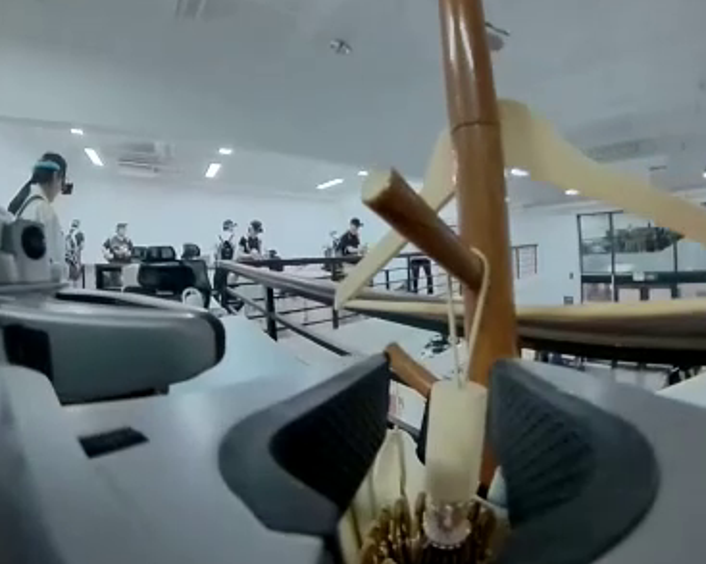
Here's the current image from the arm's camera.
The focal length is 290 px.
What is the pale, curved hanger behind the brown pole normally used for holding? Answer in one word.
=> Clothes
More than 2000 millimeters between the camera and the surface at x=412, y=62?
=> yes
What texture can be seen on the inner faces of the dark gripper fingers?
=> The inner faces have a ridged, grid-like texture.
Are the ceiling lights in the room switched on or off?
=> The ceiling lights are switched on.
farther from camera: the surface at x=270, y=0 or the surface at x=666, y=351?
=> the surface at x=270, y=0
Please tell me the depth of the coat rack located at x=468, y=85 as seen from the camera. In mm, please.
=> about 133 millimeters
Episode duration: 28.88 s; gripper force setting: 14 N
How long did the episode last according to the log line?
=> The episode lasted 28.88 s.
